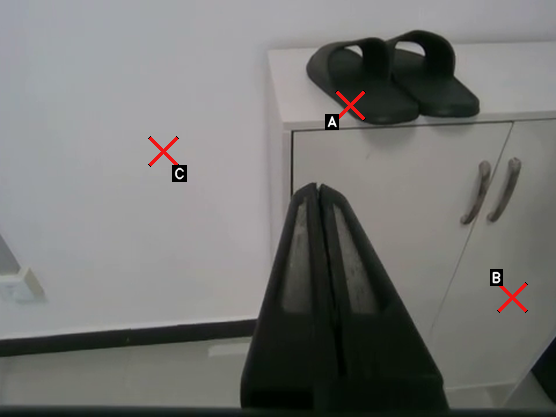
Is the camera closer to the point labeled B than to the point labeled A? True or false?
false
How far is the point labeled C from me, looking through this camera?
about 28.1 inches
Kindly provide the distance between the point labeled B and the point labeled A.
about 18.9 inches
